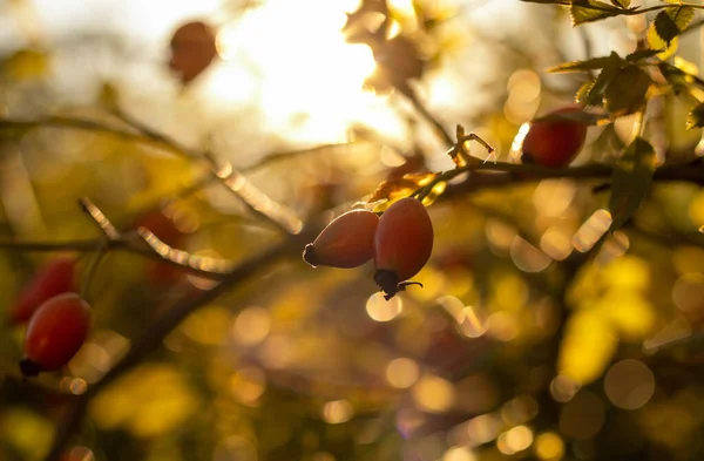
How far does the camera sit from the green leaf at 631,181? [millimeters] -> 248 millimeters.
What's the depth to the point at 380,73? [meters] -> 0.351 meters.
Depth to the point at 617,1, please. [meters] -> 0.255 meters.
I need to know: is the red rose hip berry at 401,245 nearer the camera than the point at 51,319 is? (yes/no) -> Yes.
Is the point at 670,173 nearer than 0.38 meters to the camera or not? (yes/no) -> Yes.
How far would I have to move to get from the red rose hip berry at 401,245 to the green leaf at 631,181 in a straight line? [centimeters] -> 5.1 centimeters.
